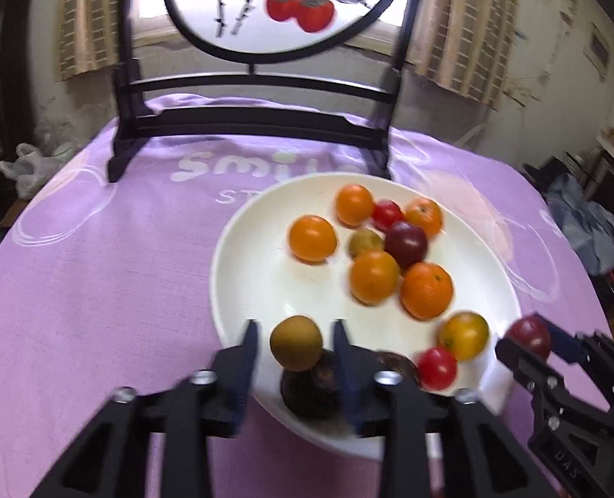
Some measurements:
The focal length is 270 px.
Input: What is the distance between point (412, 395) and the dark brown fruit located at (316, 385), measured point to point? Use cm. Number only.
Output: 6.5
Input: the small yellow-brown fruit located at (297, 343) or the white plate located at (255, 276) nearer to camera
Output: small yellow-brown fruit
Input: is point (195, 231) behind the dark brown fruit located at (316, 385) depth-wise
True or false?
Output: True
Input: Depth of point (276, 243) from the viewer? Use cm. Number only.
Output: 21.8
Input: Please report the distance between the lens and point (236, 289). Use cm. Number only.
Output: 17.1
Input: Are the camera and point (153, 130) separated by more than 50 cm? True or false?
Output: False
